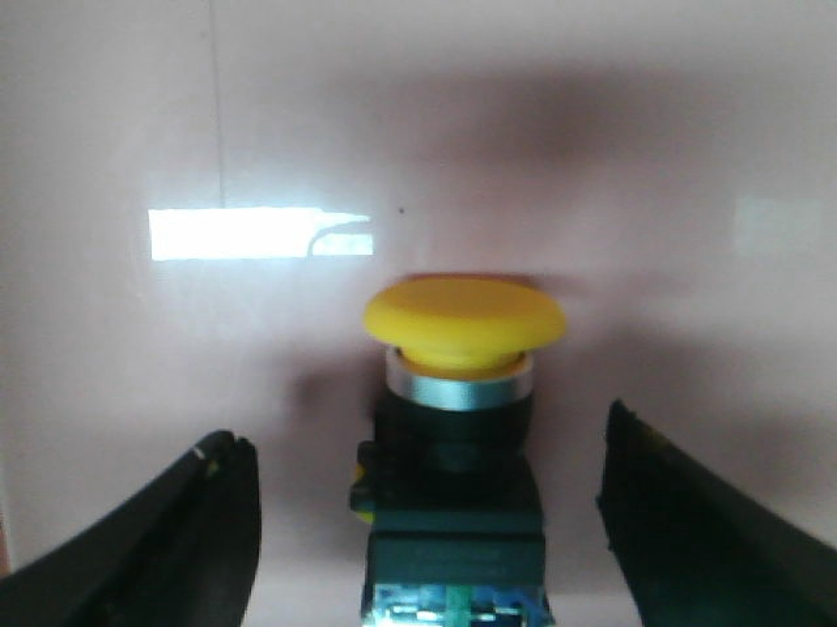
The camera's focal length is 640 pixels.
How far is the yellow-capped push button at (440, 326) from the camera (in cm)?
12.3
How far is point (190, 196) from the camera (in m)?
0.140
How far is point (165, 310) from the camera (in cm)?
14.4
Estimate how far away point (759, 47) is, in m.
0.138
